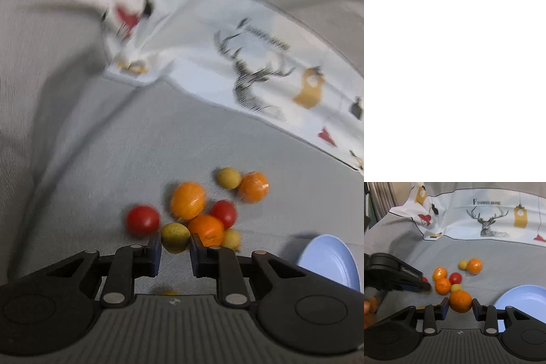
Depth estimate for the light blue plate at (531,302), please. 7.1 inches
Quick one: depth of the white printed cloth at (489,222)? 15.9 inches
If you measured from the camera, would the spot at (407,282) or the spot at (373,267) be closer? The spot at (373,267)
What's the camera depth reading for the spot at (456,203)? 16.1 inches
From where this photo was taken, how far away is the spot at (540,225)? 12.4 inches
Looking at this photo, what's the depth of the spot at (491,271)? 10.5 inches
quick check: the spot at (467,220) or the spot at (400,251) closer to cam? The spot at (400,251)
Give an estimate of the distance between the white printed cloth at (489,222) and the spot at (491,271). 10.4 inches
